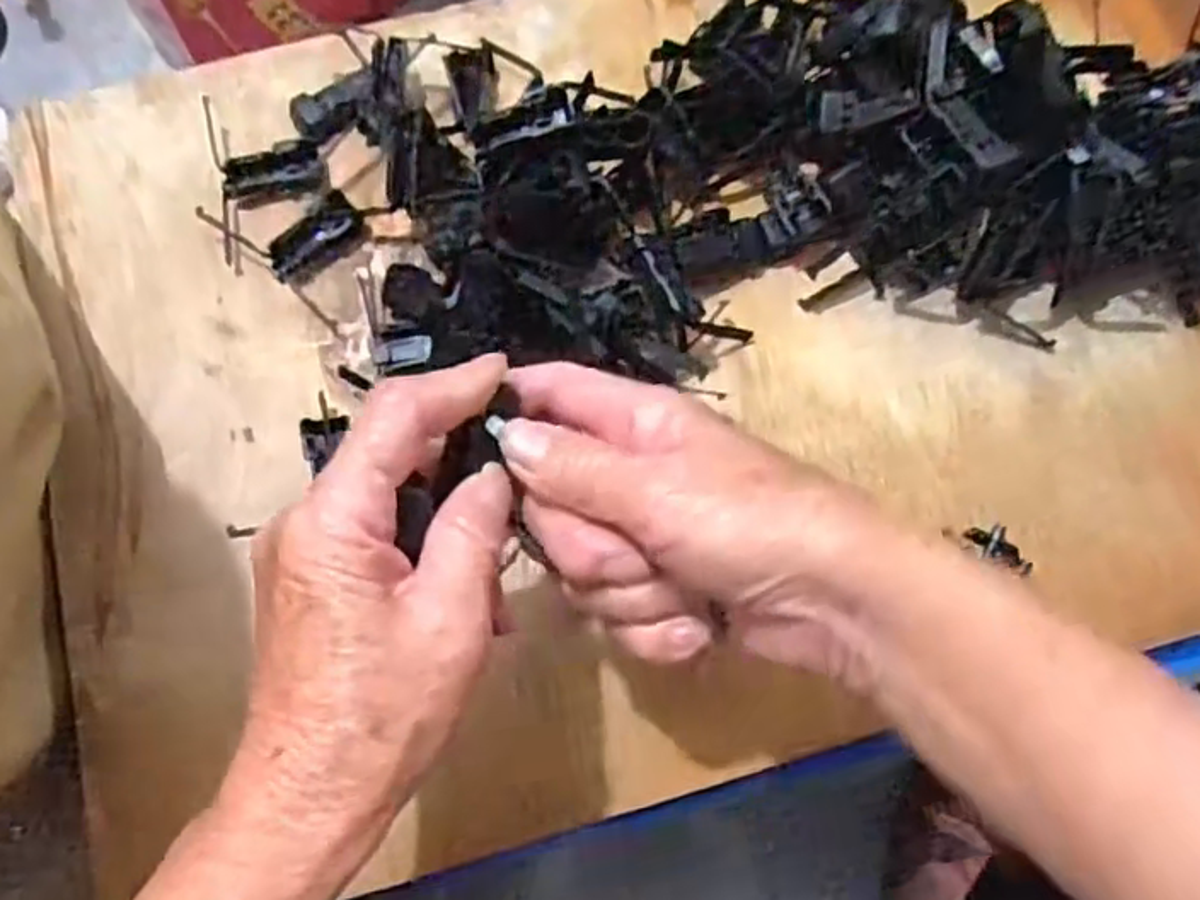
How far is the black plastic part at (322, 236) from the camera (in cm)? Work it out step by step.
Opposite edges: (275, 277), (355, 206)
True span ≈ 5.0 cm
Span in the image = √((355 − 275)² + (277 − 206)²) = 107 px
Focal length ≈ 1000 px
Depth = focal length × true span / span in the image = 1000 × 5.0 / 107 = 46.7 cm
